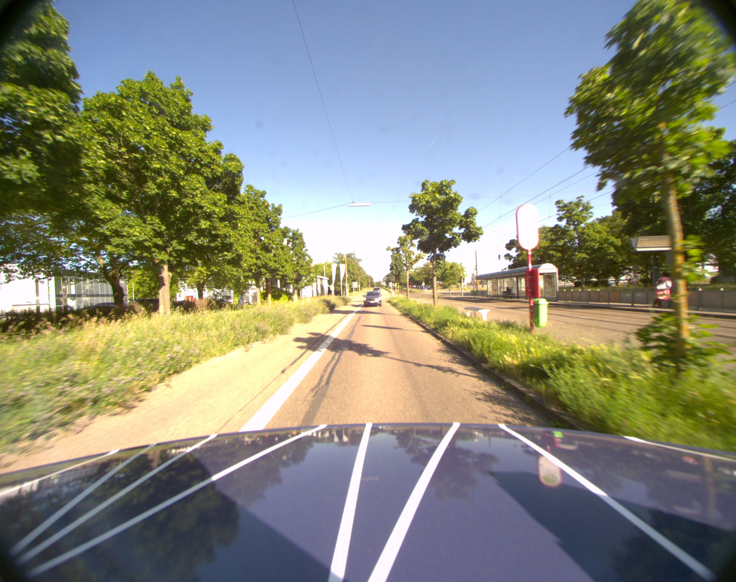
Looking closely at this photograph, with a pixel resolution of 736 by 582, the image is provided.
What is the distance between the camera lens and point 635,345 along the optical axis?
6.13 metres

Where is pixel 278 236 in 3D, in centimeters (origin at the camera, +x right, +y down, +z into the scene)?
(-896, -570, 2547)

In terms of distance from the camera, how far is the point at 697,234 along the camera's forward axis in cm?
2065

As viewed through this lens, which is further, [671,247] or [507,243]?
[507,243]

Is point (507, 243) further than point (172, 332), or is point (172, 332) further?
point (507, 243)

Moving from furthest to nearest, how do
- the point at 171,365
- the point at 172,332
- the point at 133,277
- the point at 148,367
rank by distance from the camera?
the point at 133,277 > the point at 172,332 > the point at 148,367 > the point at 171,365

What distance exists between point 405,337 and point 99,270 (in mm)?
28724

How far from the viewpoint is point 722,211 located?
21.2 m

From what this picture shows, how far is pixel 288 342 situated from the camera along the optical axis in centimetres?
883

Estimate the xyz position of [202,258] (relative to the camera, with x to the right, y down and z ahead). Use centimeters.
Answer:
(-1013, -212, 1568)

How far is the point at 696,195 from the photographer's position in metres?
22.2

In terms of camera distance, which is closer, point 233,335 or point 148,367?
point 148,367

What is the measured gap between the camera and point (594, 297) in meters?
16.6

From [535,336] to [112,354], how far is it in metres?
9.19

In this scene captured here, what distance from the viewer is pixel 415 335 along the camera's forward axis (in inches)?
368

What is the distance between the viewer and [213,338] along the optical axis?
689cm

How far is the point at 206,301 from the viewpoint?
30.9 m

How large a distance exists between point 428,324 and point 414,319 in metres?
2.79

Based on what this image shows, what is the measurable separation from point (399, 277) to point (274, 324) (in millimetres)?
27372

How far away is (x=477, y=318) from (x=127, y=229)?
15.3m

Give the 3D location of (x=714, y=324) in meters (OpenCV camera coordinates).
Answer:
(11.89, 1.05, 8.91)

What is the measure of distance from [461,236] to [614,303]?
10479mm

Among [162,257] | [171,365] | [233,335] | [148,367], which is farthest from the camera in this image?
[162,257]
